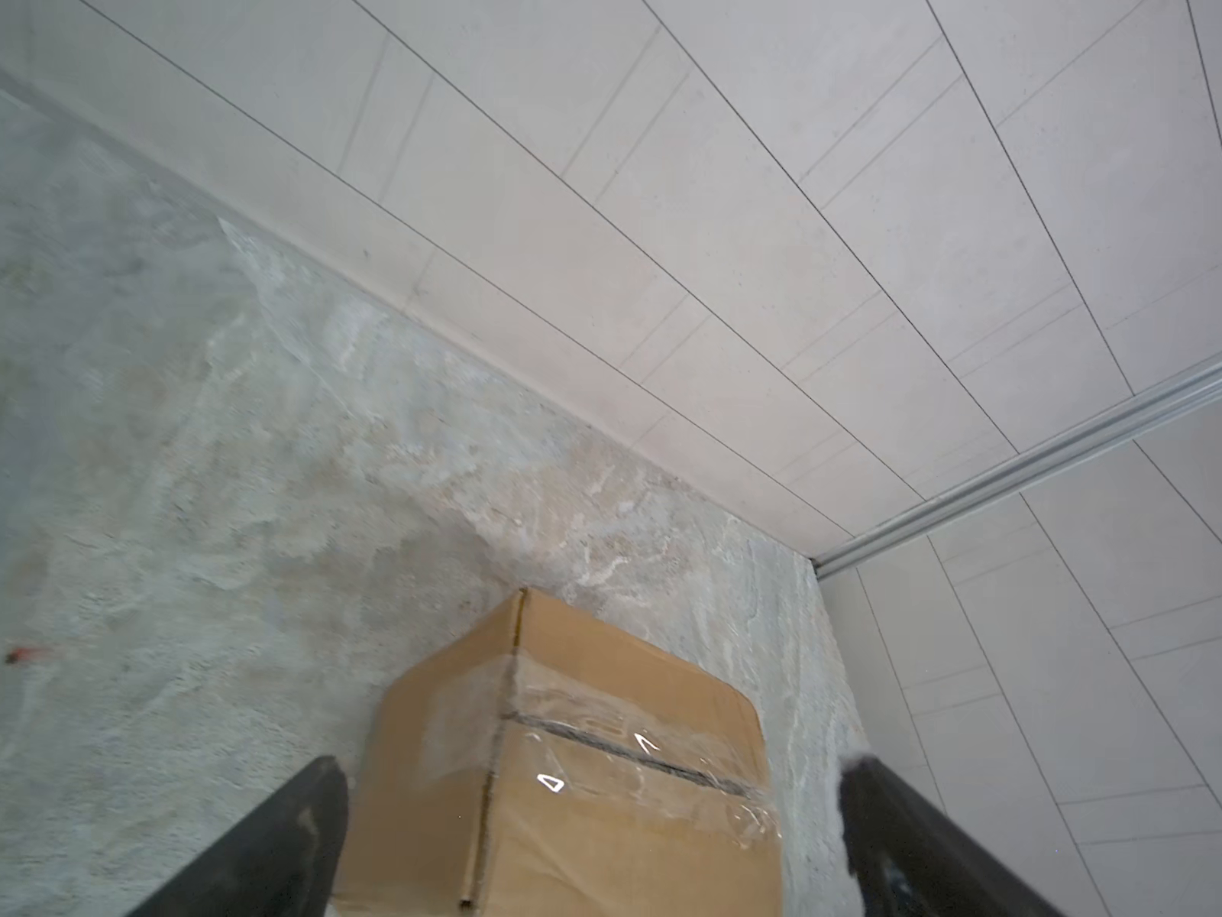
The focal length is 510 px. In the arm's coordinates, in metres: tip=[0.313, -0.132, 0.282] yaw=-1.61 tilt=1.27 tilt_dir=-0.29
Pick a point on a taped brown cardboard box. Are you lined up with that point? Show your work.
Taped brown cardboard box: pixel (563, 785)
Spot straight below the gripper: (237, 905)
Error right in the image ≈ 0.077 m
Error up in the image ≈ 0.032 m
Image right, in the arm's axes = (cos(yaw), sin(yaw)) = (cos(-1.61), sin(-1.61)) = (-0.039, -0.999)
Image up, in the arm's axes = (-sin(yaw), cos(yaw)) = (0.999, -0.039)
Move = error right * image right + error up * image up = 0.077 * (-0.039, -0.999) + 0.032 * (0.999, -0.039) = (0.029, -0.078) m
Goal = tip + move = (0.313, -0.132) + (0.029, -0.078) = (0.342, -0.210) m
Distance to move = sqrt(0.029^2 + (-0.078)^2) = 0.083 m
Lined up (within 0.02 m)? 0.083 >= 0.02, so no
